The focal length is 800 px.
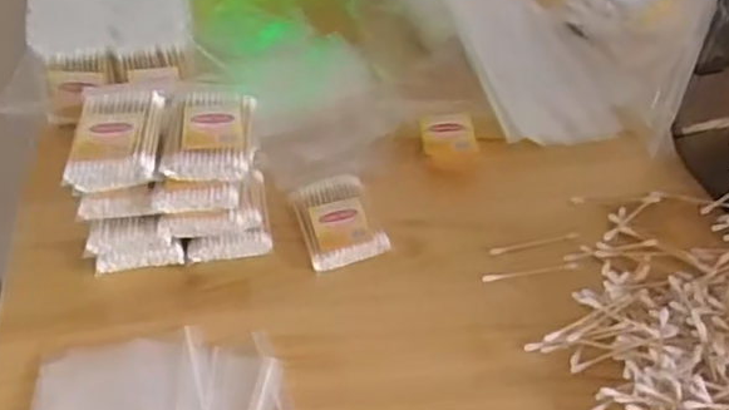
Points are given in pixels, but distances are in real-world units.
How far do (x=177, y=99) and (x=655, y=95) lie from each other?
385 millimetres

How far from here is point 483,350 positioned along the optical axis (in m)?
0.539

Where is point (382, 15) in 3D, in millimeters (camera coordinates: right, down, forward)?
(17, -179, 756)

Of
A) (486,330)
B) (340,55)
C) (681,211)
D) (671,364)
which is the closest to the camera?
(671,364)

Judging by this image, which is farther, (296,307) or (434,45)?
(434,45)

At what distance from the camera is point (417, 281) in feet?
1.884

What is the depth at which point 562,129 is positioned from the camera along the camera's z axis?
0.662 metres

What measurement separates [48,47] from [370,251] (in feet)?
0.947

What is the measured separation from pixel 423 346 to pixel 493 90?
24.7 cm

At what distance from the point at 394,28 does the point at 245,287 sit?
0.310 meters

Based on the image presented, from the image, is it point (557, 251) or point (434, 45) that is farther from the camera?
point (434, 45)

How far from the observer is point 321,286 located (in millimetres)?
565

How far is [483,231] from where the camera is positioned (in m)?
0.604

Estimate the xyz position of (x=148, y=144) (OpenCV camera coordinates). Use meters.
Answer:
(-0.144, -0.040, 0.544)

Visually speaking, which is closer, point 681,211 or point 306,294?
point 306,294

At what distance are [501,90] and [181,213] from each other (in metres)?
0.293

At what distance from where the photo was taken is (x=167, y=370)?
0.517 meters

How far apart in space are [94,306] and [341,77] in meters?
0.286

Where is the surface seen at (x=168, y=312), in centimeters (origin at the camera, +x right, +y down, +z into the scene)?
(-13.3, 7.4, 55.4)

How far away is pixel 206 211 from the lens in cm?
54.8

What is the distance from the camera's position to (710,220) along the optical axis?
609mm

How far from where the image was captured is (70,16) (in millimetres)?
646

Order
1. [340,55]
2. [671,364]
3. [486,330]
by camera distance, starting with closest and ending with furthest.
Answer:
[671,364], [486,330], [340,55]
